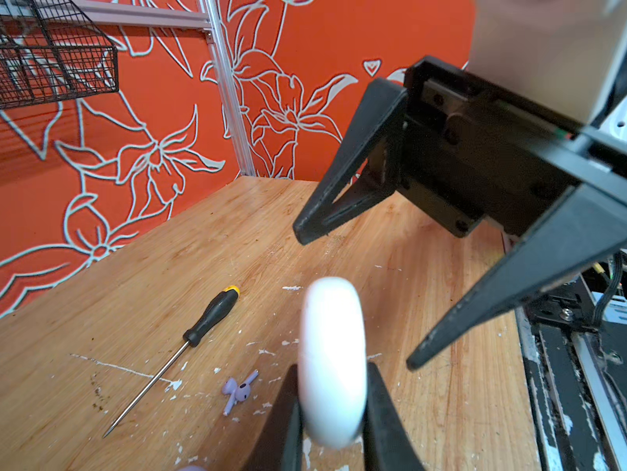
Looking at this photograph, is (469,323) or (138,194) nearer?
(469,323)

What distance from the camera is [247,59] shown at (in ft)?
2.44

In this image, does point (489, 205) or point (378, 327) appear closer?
point (489, 205)

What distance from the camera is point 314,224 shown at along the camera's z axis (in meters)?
0.13

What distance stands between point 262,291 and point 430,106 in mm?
346

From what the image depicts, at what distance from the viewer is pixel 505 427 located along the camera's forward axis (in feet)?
0.73

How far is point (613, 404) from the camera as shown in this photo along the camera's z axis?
22.4 cm

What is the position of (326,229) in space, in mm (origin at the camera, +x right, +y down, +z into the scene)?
(7, -3, 136)

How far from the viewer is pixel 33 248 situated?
0.50m

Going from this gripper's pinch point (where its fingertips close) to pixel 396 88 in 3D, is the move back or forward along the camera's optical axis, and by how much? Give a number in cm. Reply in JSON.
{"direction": "forward", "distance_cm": 2.0}

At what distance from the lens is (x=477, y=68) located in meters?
0.11

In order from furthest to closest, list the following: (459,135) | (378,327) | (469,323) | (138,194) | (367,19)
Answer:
(138,194) > (367,19) > (378,327) > (459,135) > (469,323)

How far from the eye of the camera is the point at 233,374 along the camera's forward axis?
30.9cm

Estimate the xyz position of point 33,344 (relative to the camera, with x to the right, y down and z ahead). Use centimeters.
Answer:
(-38.5, 13.9, 39.6)

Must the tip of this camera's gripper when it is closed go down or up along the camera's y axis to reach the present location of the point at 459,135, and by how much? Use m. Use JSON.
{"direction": "up", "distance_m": 0.089}

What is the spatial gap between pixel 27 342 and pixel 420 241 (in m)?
0.60

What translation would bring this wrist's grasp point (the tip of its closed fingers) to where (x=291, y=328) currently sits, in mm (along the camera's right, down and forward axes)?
(-32, 64, 252)

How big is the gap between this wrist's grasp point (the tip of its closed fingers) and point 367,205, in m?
0.09

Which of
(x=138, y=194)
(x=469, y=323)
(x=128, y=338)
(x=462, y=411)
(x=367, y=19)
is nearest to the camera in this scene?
(x=469, y=323)

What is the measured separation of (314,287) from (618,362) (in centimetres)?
35.5

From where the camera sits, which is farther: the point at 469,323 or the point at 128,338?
the point at 128,338

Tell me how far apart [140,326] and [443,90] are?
0.45m

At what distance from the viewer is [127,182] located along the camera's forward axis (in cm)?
61.3

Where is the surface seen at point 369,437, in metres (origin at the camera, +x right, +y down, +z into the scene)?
(0.015, 0.050, 0.070)

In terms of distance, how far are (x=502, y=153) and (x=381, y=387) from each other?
94 mm

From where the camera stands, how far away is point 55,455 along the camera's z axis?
0.27 metres

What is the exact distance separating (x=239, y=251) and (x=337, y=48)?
50.3cm
